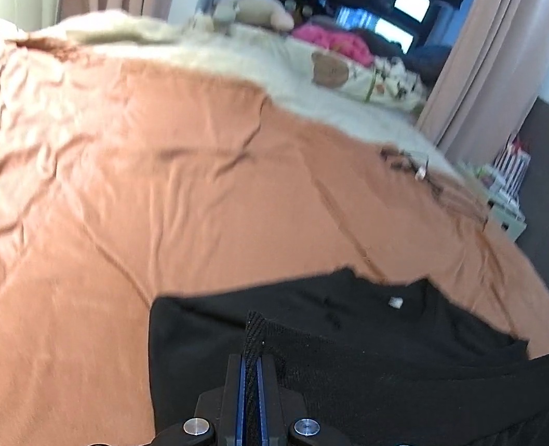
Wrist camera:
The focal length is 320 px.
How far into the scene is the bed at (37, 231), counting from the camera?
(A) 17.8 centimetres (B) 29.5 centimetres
B
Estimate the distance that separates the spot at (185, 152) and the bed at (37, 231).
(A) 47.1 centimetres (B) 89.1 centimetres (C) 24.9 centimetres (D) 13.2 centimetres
C
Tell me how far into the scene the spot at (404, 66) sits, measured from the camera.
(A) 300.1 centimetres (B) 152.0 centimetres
B
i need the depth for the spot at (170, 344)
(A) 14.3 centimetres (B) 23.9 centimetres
B
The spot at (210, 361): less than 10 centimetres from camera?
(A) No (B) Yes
A
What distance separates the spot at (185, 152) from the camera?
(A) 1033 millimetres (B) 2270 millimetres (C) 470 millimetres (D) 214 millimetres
C
